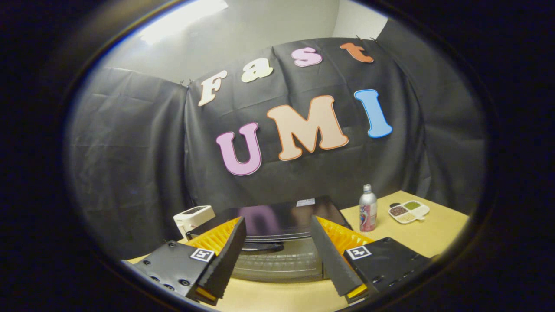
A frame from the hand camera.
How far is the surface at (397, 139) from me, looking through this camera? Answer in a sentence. Seen from the camera, the surface at (397, 139) lies at a depth of 569 millimeters.
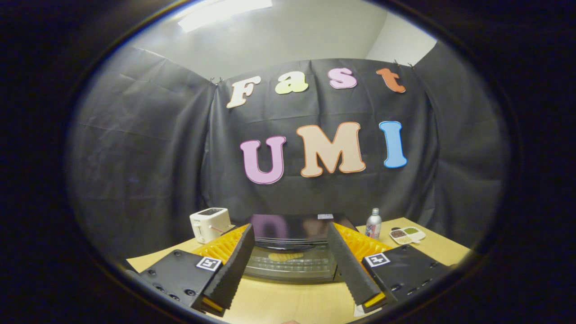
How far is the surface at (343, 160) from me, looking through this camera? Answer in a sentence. Seen from the camera, the surface at (343, 160) lies at a depth of 748 millimeters.
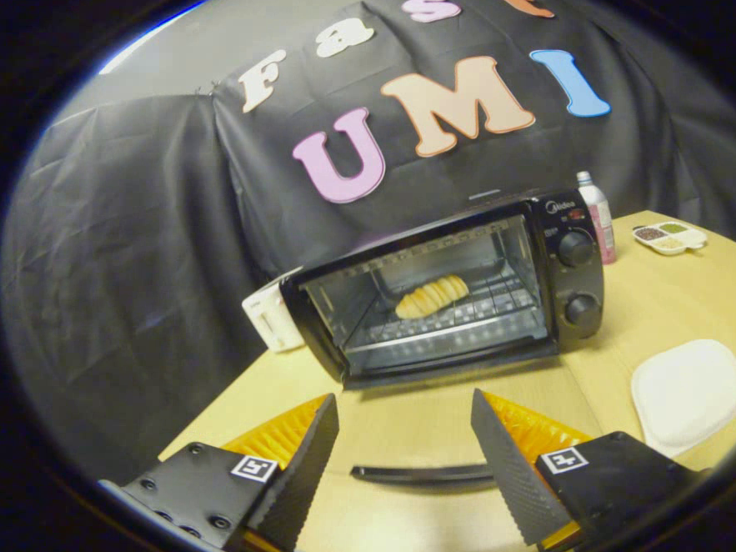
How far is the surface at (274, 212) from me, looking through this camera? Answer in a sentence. Seen from the camera, the surface at (274, 212) lies at a depth of 929 millimeters.
